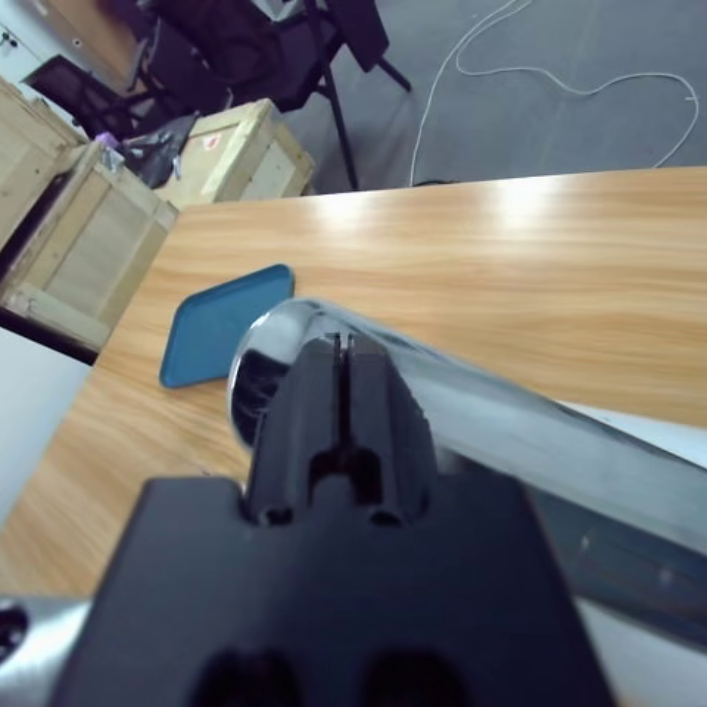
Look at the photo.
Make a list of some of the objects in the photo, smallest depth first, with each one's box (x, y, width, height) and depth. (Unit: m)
- blue tray: [159, 265, 136, 122], 0.675 m
- wooden crate: [156, 100, 158, 109], 1.262 m
- black office chair: [108, 0, 123, 115], 1.565 m
- black office chair: [24, 56, 163, 84], 2.087 m

